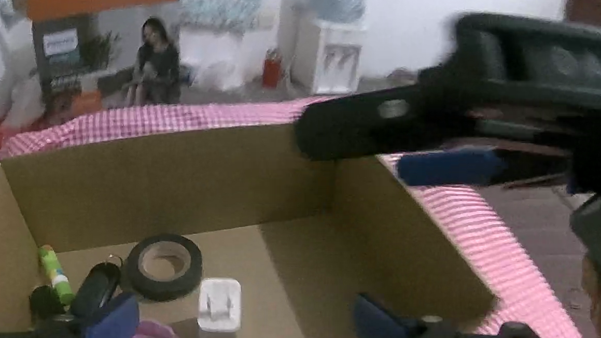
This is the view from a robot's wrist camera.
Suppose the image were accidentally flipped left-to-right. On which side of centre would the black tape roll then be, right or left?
right

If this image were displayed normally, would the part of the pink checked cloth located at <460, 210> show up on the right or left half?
right

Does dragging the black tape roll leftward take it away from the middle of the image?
yes

